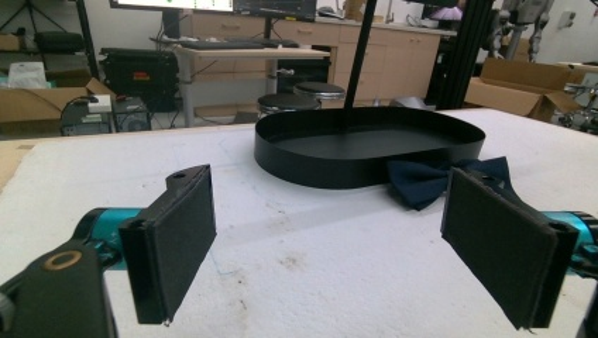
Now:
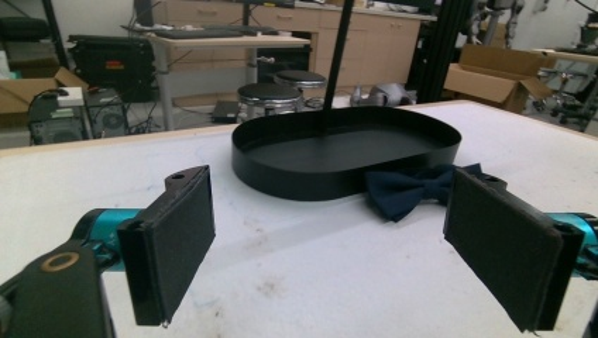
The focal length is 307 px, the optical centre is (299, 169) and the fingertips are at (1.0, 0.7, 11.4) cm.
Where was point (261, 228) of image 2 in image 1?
[283, 210]
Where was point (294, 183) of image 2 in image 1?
[316, 170]
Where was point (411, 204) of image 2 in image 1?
[434, 194]
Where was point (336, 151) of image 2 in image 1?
[357, 144]
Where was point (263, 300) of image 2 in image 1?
[285, 273]
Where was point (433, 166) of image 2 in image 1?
[455, 160]
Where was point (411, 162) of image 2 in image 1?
[433, 155]
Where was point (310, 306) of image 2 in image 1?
[333, 280]
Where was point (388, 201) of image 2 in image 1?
[411, 189]
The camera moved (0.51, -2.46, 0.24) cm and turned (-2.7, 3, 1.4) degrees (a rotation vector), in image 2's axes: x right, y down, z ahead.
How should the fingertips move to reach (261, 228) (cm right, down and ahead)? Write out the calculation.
In image 1: (283, 210)
Lens distortion: small
Corrected for the turn = (283, 210) rotated by (2.7, -3, -1.4) degrees = (268, 196)
Disparity in y = 196 - 228 = -32 px
Pixels from centre = 196 - 169 = 27 px
Depth = (focal length * move down - pixels from centre * move ahead) / disparity = (307 * (-2.46) - 27 * 0.24) / (-32) = (-755.22 - 6.48) / (-32) = -761.7 / (-32) = 23.8 cm
Right of the camera = (x - centre x) * depth / focal length = (261 - 299) * 23.8 / 307 = -2.9 cm
Down from the camera = (y - centre y) * depth / focal length = (228 - 169) * 23.8 / 307 = 4.6 cm
Offset = (right, down, depth) - fingertips = (-2.9, 4.6, 23.8) - (1.0, 0.7, 11.4) = (-3.9, 3.9, 12.4) cm
Between the fingers? no
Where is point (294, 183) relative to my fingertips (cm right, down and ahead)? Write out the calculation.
In image 1: (316, 170)
Lens distortion: small
Corrected for the turn = (316, 170) rotated by (2.7, -3, -1.4) degrees = (300, 155)
Disparity in y = 155 - 183 = -28 px
Pixels from centre = 155 - 169 = -14 px
Depth = (focal length * move down - pixels from centre * move ahead) / disparity = (307 * (-2.46) - (-14) * 0.24) / (-28) = (-755.22 - (-3.36)) / (-28) = -751.86 / (-28) = 26.9 cm
Right of the camera = (x - centre x) * depth / focal length = (294 - 299) * 26.9 / 307 = -0.4 cm
Down from the camera = (y - centre y) * depth / focal length = (183 - 169) * 26.9 / 307 = 1.2 cm
Offset = (right, down, depth) - fingertips = (-0.4, 1.2, 26.9) - (1.0, 0.7, 11.4) = (-1.4, 0.5, 15.5) cm
Between the fingers? no
